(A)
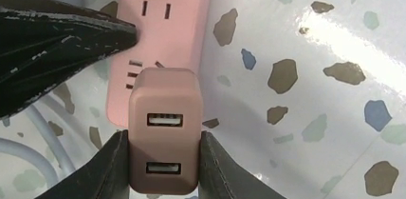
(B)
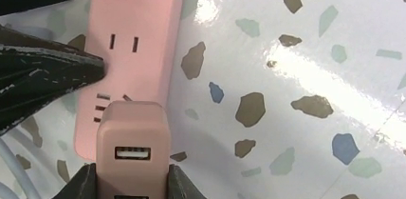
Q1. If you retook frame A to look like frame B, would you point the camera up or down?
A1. up

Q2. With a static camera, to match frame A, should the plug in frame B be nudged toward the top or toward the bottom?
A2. toward the top

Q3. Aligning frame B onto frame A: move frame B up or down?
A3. up

